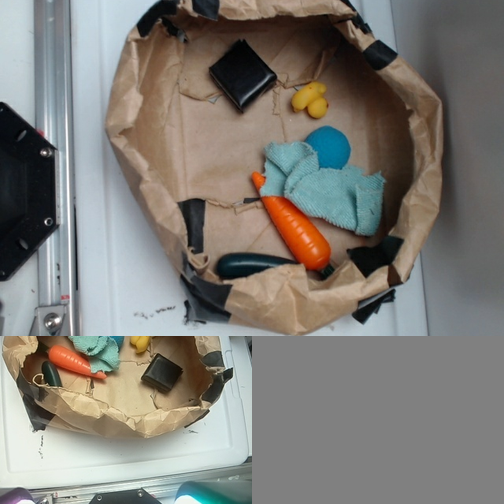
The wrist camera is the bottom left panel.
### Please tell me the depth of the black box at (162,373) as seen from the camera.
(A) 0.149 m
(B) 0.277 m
(B)

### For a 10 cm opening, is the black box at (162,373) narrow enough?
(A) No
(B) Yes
(B)

